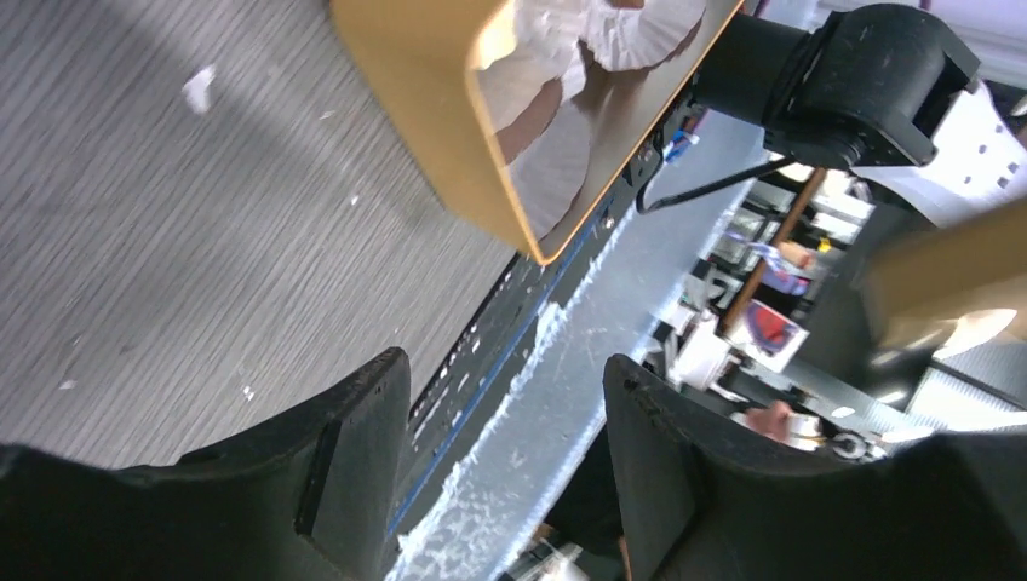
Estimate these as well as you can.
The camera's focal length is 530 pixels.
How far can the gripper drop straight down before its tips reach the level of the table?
I'd estimate 79 millimetres.
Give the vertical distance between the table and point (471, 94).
Its height is 51 millimetres.
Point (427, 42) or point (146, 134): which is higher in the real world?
Point (427, 42) is higher.
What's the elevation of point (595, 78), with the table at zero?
Its height is 16 millimetres.
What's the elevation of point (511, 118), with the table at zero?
It's 28 millimetres up.
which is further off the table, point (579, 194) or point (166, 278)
It's point (579, 194).
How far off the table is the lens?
The camera is at 134 millimetres.
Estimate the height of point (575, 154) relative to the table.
Its height is 27 millimetres.
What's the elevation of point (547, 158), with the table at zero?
Its height is 19 millimetres.
